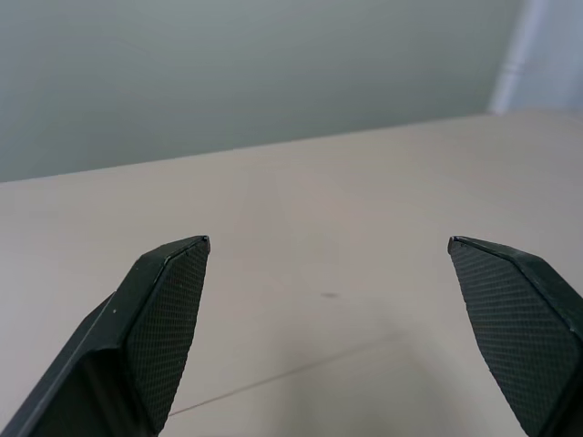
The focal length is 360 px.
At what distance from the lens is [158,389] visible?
0.067 meters

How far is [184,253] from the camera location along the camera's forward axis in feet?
0.275

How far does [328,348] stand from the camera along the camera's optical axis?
0.192 m

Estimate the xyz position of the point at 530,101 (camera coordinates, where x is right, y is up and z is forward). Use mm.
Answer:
(572, 285, 848)

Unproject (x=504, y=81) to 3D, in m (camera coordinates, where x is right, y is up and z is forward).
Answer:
(0.508, 0.332, 0.848)

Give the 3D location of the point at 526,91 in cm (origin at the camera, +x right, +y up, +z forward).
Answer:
(56.1, 30.9, 84.7)

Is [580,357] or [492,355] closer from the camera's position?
[580,357]

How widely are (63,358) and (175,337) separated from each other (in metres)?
0.022

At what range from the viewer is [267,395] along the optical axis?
0.171m

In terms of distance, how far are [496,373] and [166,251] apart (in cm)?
7.9

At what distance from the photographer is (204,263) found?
9.9cm

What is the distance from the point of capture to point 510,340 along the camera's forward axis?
0.074 m

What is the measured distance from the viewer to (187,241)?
9.4cm

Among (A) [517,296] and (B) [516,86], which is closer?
(A) [517,296]

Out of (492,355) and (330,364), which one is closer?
(492,355)

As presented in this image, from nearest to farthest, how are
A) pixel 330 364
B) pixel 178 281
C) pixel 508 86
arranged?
pixel 178 281 → pixel 330 364 → pixel 508 86

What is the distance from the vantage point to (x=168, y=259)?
77 millimetres

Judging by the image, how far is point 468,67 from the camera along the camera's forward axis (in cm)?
81.9

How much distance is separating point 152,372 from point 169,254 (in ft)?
0.082

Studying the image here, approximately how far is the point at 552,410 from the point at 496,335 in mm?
18

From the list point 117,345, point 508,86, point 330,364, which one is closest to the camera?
point 117,345

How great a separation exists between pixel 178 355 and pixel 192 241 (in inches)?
1.13
